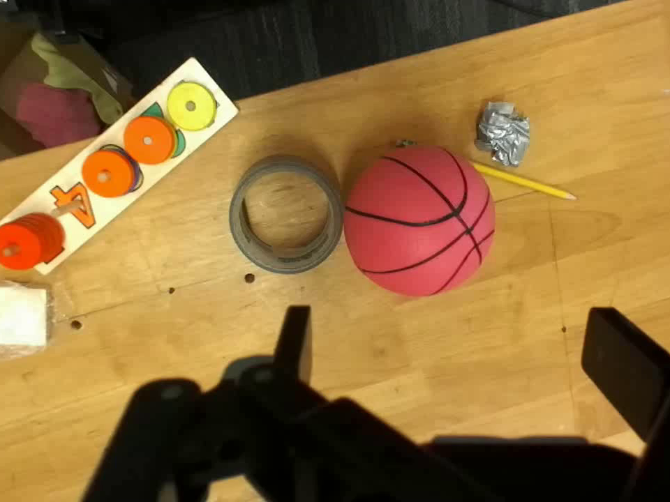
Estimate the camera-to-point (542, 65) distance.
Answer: Estimated at 17.3 inches.
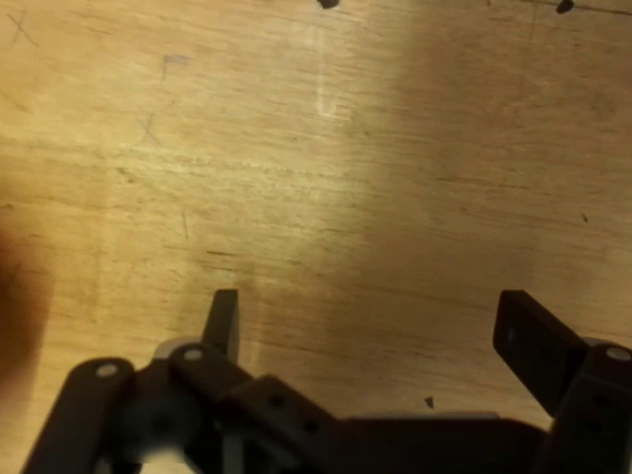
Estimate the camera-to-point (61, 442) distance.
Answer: Estimated at 3.2 inches.
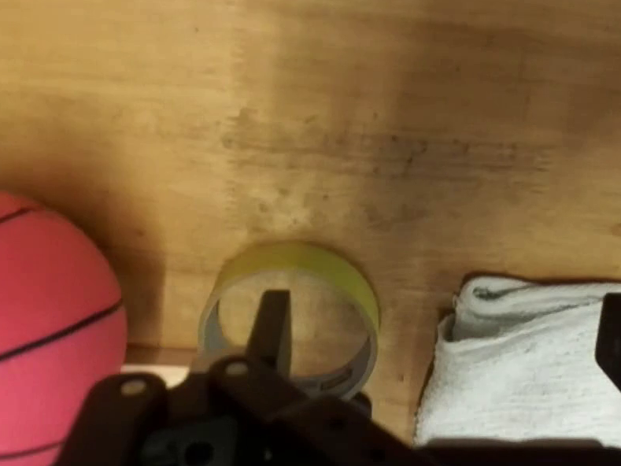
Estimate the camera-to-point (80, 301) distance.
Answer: Estimated at 8.5 inches.
